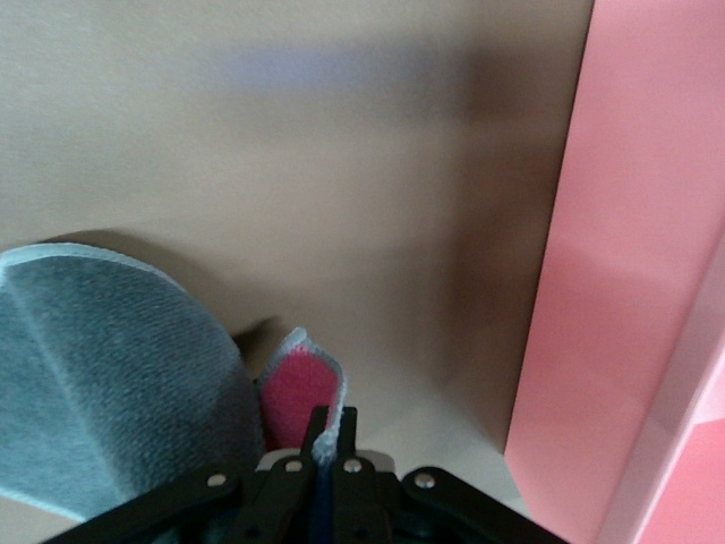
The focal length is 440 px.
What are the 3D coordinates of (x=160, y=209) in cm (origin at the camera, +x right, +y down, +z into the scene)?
(-8.0, -2.5, 17.0)

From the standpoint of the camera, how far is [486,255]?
21.6 centimetres

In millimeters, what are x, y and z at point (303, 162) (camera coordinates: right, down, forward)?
(-25, -44, 174)

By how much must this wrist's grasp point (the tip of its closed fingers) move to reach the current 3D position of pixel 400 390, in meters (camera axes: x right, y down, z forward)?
(0.030, 0.005, 0.080)

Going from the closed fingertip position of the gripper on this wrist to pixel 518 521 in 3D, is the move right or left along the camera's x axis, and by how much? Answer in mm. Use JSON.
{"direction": "right", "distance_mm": 44}

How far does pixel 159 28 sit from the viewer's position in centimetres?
14.3

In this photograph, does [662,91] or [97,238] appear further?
[97,238]

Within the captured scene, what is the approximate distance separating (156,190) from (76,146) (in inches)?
1.15

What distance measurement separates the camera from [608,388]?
17.9 centimetres

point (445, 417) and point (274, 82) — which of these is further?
point (445, 417)

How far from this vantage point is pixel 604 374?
0.182m

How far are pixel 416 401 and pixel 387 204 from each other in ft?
0.396

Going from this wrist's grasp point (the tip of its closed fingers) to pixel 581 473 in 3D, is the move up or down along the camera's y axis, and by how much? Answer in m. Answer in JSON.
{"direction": "down", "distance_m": 0.033}

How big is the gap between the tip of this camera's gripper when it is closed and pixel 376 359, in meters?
0.069

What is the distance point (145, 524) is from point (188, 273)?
11.0 centimetres

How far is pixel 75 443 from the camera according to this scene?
0.158 metres

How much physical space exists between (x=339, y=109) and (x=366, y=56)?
2.1 centimetres

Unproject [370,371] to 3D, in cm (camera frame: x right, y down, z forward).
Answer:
(0.3, 5.1, 23.2)

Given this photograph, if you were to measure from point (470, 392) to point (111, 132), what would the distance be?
22.0cm

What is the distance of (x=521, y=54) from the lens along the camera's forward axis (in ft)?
0.571

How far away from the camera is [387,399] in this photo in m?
0.245

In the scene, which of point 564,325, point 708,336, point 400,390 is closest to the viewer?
point 708,336

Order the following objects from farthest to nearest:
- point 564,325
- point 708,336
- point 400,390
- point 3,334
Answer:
point 400,390 > point 564,325 > point 3,334 > point 708,336

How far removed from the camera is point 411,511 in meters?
0.106

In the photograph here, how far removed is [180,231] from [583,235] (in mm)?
170

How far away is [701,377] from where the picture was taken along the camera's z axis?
0.134 meters

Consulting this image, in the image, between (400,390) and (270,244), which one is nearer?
(270,244)
